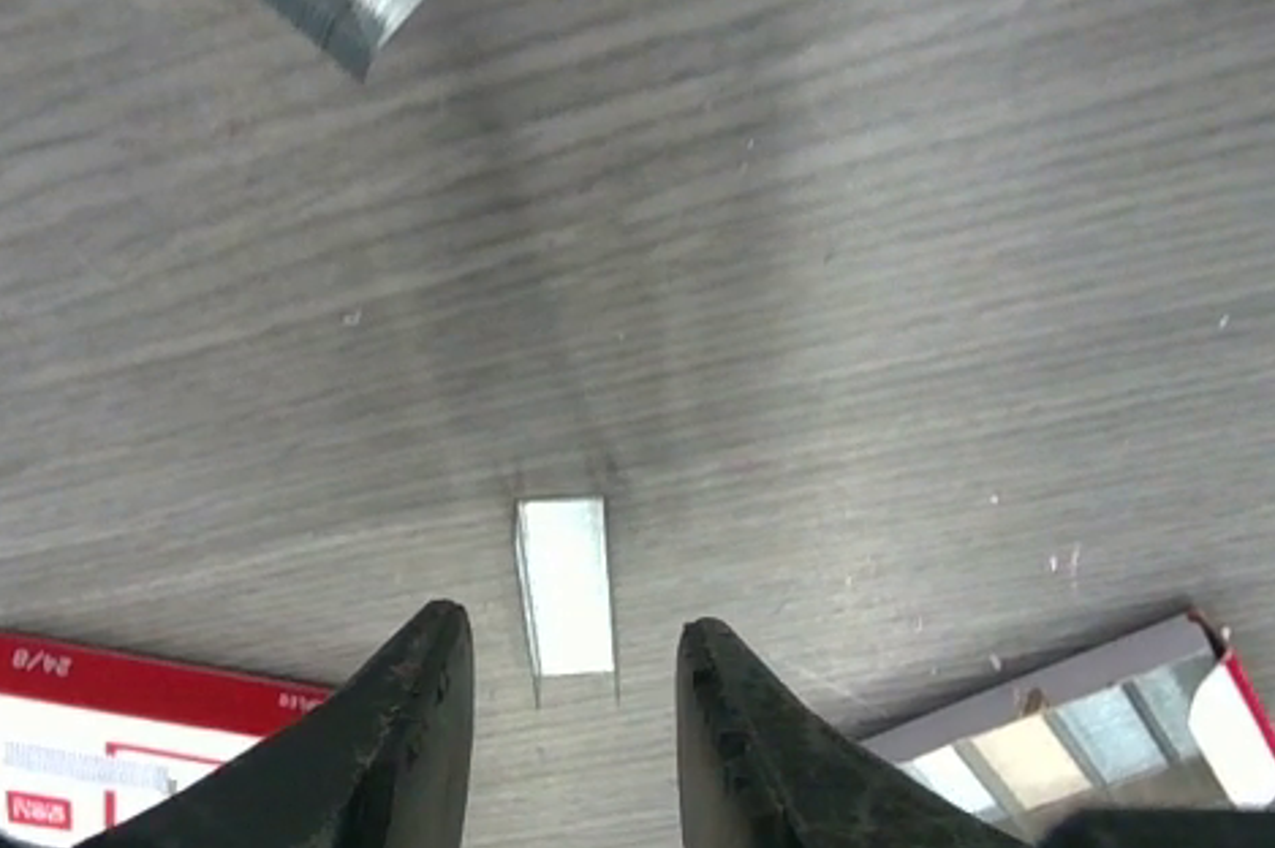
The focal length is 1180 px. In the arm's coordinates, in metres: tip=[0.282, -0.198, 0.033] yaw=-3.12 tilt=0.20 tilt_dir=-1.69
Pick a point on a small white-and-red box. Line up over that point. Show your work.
Small white-and-red box: pixel (99, 724)
Spot straight below the gripper: (562, 539)
Error right in the picture ~ -0.070 m
Error up in the picture ~ -0.028 m
Picture right, in the arm's axes = (cos(yaw), sin(yaw)) = (cos(-3.12), sin(-3.12)) = (-1.000, -0.022)
Picture up, in the arm's axes = (-sin(yaw), cos(yaw)) = (0.022, -1.000)
Move = error right * picture right + error up * picture up = -0.070 * (-1.000, -0.022) + (-0.028) * (0.022, -1.000) = (0.069, 0.030) m
Target = tip + move = (0.282, -0.198) + (0.069, 0.030) = (0.351, -0.168) m
Length of the move = sqrt(0.069**2 + 0.030**2) = 0.075 m
Lined up before moving (within 0.02 m)? 0.075 >= 0.02, so no
